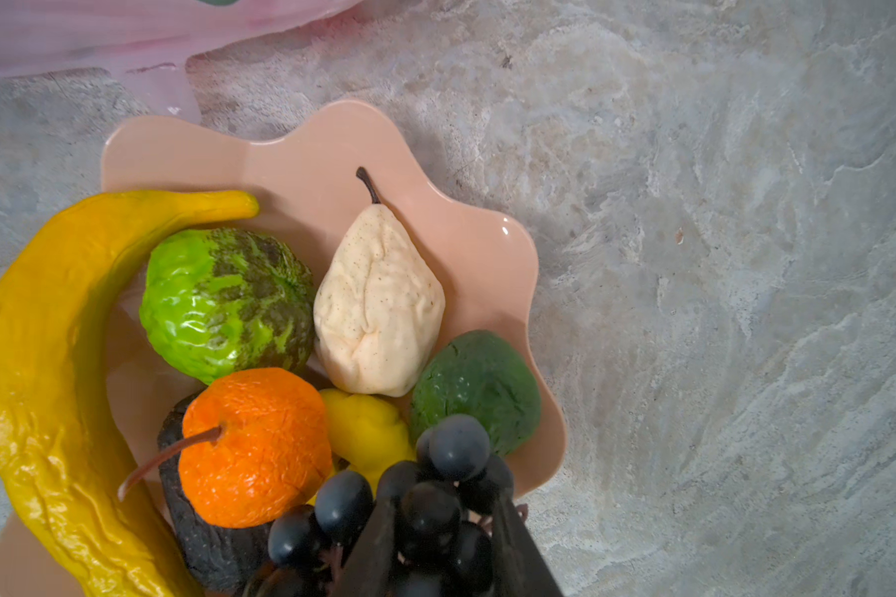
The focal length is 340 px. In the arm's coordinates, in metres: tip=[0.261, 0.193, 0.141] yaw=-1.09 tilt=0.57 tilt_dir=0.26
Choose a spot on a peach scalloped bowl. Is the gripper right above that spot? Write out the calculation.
Peach scalloped bowl: pixel (476, 247)
Going straight down, the gripper lands at: (440, 513)
Error right in the image ≈ 0.028 m
Error up in the image ≈ 0.093 m
Image right, in the arm's axes = (cos(yaw), sin(yaw)) = (cos(-1.09), sin(-1.09)) = (0.462, -0.887)
Image up, in the arm's axes = (-sin(yaw), cos(yaw)) = (0.887, 0.462)
Move = error right * image right + error up * image up = 0.028 * (0.462, -0.887) + 0.093 * (0.887, 0.462) = (0.095, 0.018) m
Target = tip + move = (0.261, 0.193) + (0.095, 0.018) = (0.356, 0.211) m
Length of the move = sqrt(0.095^2 + 0.018^2) = 0.097 m
Lined up (within 0.02 m)? 0.097 >= 0.02, so no
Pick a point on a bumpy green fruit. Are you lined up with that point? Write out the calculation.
Bumpy green fruit: pixel (479, 381)
Going straight down, the gripper lands at: (440, 513)
Error right in the image ≈ 0.023 m
Error up in the image ≈ 0.031 m
Image right, in the arm's axes = (cos(yaw), sin(yaw)) = (cos(-1.09), sin(-1.09)) = (0.462, -0.887)
Image up, in the arm's axes = (-sin(yaw), cos(yaw)) = (0.887, 0.462)
Move = error right * image right + error up * image up = 0.023 * (0.462, -0.887) + 0.031 * (0.887, 0.462) = (0.038, -0.006) m
Target = tip + move = (0.261, 0.193) + (0.038, -0.006) = (0.299, 0.187) m
Length of the move = sqrt(0.038^2 + (-0.006)^2) = 0.038 m
Lined up (within 0.02 m)? 0.038 >= 0.02, so no
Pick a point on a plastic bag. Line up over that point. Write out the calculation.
Plastic bag: pixel (137, 38)
Going straight down, the gripper lands at: (440, 513)
Error right in the image ≈ -0.139 m
Error up in the image ≈ 0.188 m
Image right, in the arm's axes = (cos(yaw), sin(yaw)) = (cos(-1.09), sin(-1.09)) = (0.462, -0.887)
Image up, in the arm's axes = (-sin(yaw), cos(yaw)) = (0.887, 0.462)
Move = error right * image right + error up * image up = -0.139 * (0.462, -0.887) + 0.188 * (0.887, 0.462) = (0.103, 0.210) m
Target = tip + move = (0.261, 0.193) + (0.103, 0.210) = (0.364, 0.403) m
Length of the move = sqrt(0.103^2 + 0.210^2) = 0.234 m
Lined up before the move (within 0.02 m)? 0.234 >= 0.02, so no
